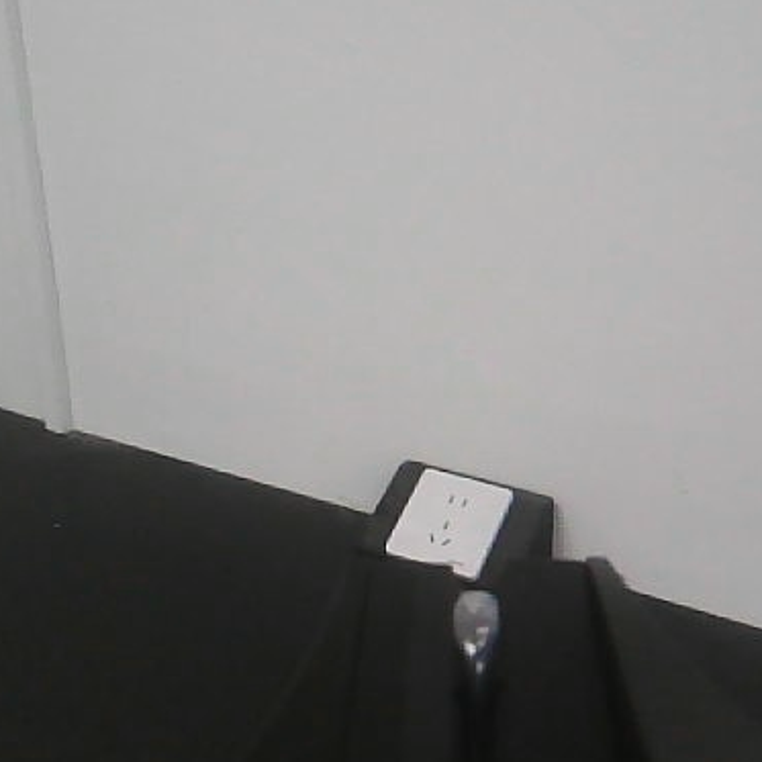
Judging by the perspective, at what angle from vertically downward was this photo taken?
68 deg

